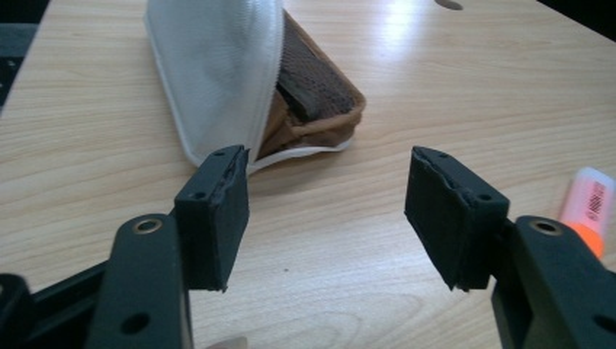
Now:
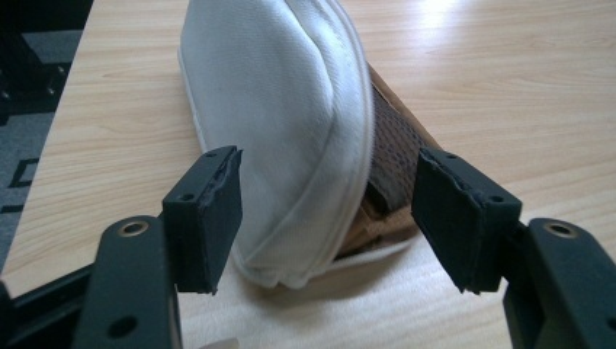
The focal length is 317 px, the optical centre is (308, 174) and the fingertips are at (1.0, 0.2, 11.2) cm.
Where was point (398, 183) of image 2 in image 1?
[315, 98]
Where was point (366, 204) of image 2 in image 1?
[289, 112]
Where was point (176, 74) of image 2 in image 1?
[141, 39]
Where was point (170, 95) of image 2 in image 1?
[136, 53]
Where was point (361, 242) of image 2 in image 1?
[285, 140]
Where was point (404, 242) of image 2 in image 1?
[326, 147]
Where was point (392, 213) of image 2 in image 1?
[312, 121]
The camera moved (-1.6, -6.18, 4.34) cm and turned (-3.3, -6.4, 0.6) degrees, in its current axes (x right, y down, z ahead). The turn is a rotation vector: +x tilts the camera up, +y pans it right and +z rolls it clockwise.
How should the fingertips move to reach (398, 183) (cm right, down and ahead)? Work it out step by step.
Match in image 1: (315, 98)
Lens distortion: small
Without the rotation = (315, 98) rotated by (3.3, 6.4, -0.6) degrees = (350, 77)
Shift in y = 77 - 183 = -106 px
Pixels from centre = 77 - 174 = -97 px
Depth = (focal length * move down - pixels from centre * move ahead) / shift = (317 * (-6.18) - (-97) * 4.34) / (-106) = (-1959.06 - (-420.98)) / (-106) = -1538.08 / (-106) = 14.5 cm
Right of the camera = (x - centre x) * depth / focal length = (398 - 308) * 14.5 / 317 = 4.1 cm
Down from the camera = (y - centre y) * depth / focal length = (183 - 174) * 14.5 / 317 = 0.4 cm
From the fingertips = (right, down, depth) - fingertips = (4.1, 0.4, 14.5) - (1.0, 0.2, 11.2) = (3.1, 0.2, 3.3) cm
Is that point where the fingertips would close? no
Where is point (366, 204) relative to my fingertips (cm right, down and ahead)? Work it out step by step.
Match in image 1: (289, 112)
Lens distortion: small
Without the rotation = (289, 112) rotated by (3.3, 6.4, -0.6) degrees = (324, 93)
Shift in y = 93 - 204 = -111 px
Pixels from centre = 93 - 174 = -81 px
Depth = (focal length * move down - pixels from centre * move ahead) / shift = (317 * (-6.18) - (-81) * 4.34) / (-111) = (-1959.06 - (-351.54)) / (-111) = -1607.52 / (-111) = 14.5 cm
Right of the camera = (x - centre x) * depth / focal length = (366 - 308) * 14.5 / 317 = 2.7 cm
Down from the camera = (y - centre y) * depth / focal length = (204 - 174) * 14.5 / 317 = 1.4 cm
From the fingertips = (right, down, depth) - fingertips = (2.7, 1.4, 14.5) - (1.0, 0.2, 11.2) = (1.7, 1.2, 3.3) cm
Is that point where the fingertips would close? no
